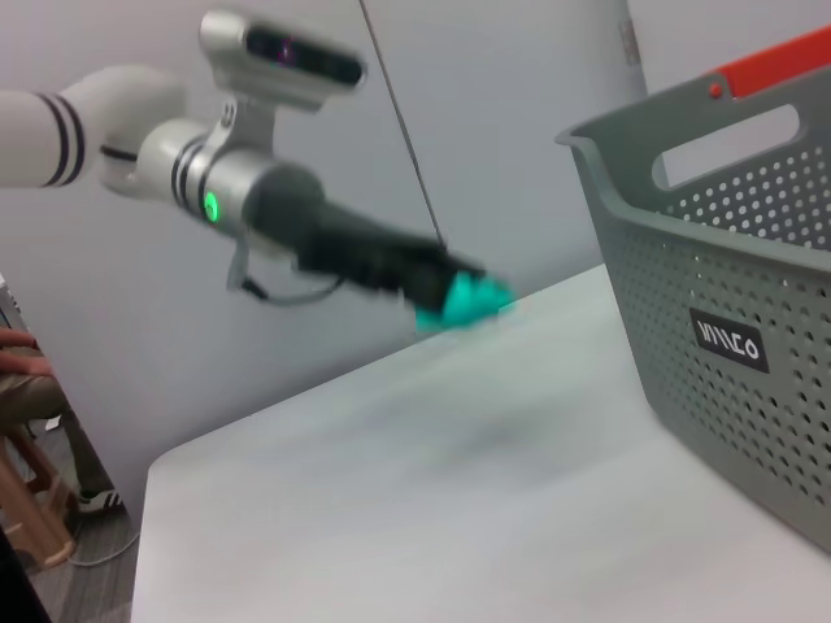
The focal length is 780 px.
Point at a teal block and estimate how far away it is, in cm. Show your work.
Location: (461, 299)
Edges: (452, 280), (470, 324)
Size in the image = sqrt((470 - 452)^2 + (324 - 280)^2) = 48 px
True size ≈ 2.9 cm
Depth = focal length * true size / size in the image = 780 * 2.9 / 48 = 47.1 cm
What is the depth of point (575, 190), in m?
0.870
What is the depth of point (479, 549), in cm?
46.3
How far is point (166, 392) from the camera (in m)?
0.813
